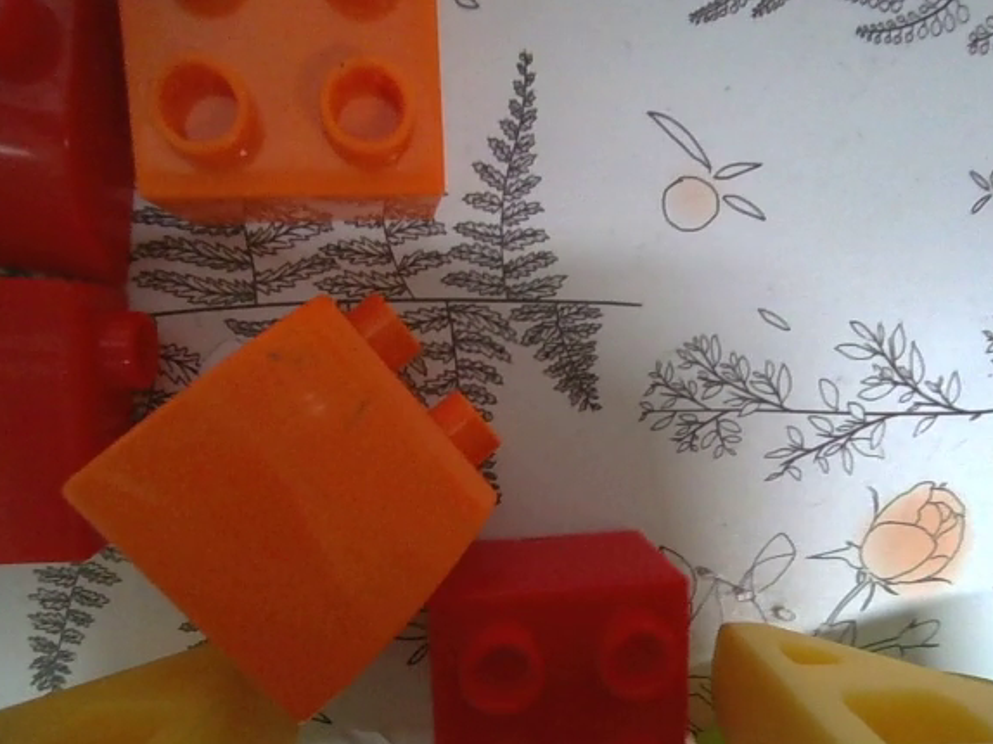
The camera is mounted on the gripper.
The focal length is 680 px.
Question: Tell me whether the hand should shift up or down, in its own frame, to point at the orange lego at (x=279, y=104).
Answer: Up

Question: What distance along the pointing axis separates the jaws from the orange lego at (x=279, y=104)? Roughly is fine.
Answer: 5 millimeters

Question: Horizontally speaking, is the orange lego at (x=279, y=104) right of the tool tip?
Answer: No

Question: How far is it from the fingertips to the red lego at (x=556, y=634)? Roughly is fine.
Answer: 20 millimeters

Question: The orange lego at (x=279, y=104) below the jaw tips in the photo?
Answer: No

